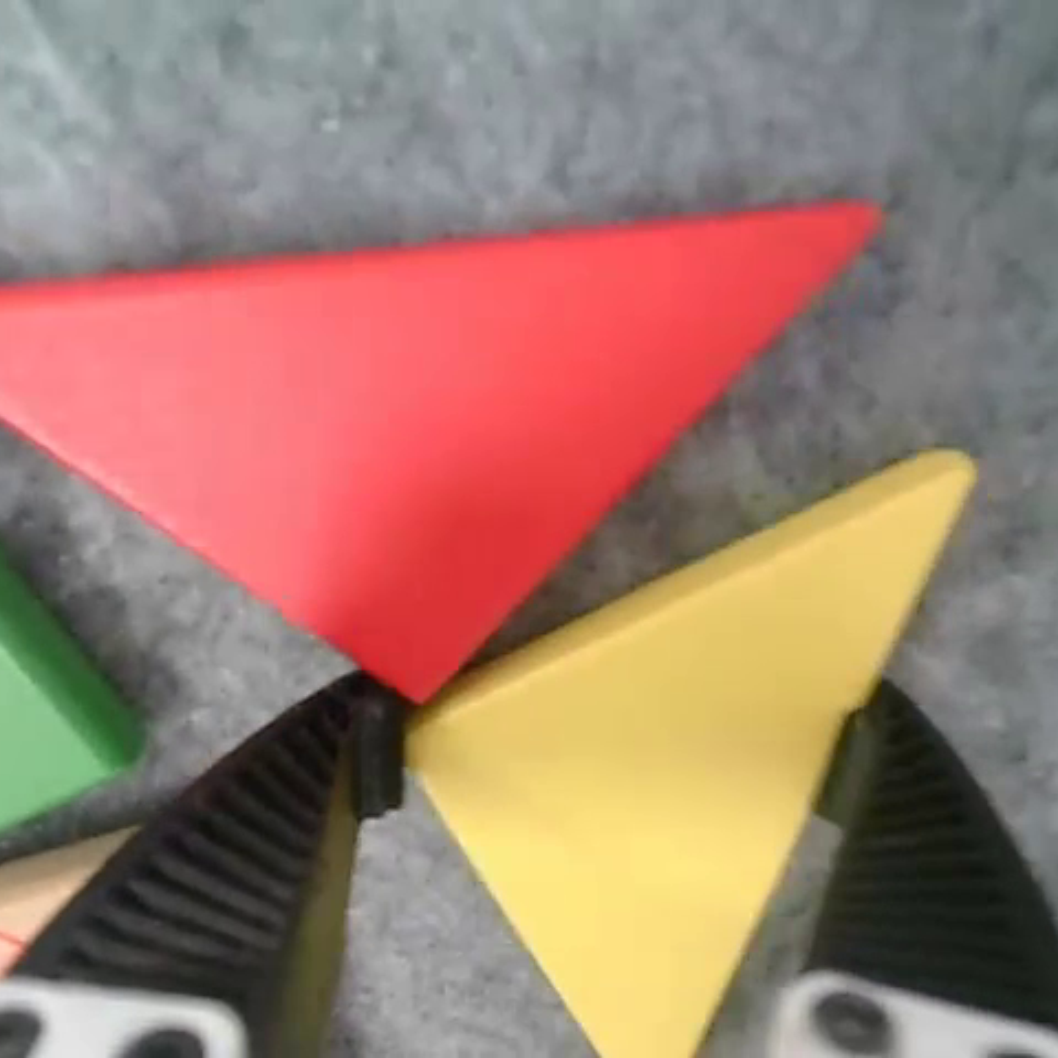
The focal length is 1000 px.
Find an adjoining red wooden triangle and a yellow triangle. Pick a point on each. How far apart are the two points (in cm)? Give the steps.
Adjoining red wooden triangle: pixel (384, 435), depth ≈ 10.0 cm
Yellow triangle: pixel (622, 772), depth ≈ 11.8 cm
Gap across the image ≈ 4.6 cm
Depth gap = 11.8 − 10.0 = 1.8 cm
Distance = √(gap across the image² + depth gap²) = √(4.6² + 1.8²) = 4.9 cm
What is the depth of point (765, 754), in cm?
11.7
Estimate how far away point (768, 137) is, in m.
0.097
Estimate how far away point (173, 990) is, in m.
0.077
